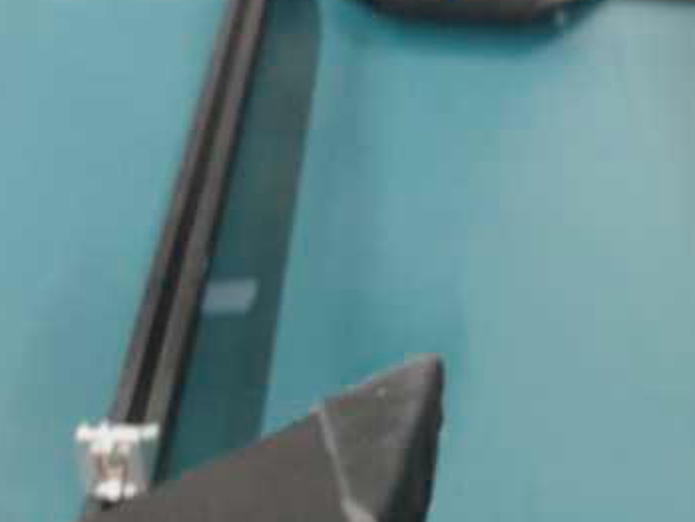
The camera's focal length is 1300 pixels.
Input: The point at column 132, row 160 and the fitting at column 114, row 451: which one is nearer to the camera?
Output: That would be the fitting at column 114, row 451.
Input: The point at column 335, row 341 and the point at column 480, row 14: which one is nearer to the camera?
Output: That would be the point at column 335, row 341.
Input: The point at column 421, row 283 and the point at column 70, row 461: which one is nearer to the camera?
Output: That would be the point at column 70, row 461.
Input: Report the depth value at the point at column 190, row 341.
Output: About 486 mm from the camera.
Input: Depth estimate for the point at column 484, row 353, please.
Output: Depth: 521 mm.
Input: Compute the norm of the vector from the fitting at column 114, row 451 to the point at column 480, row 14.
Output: roughly 414 mm
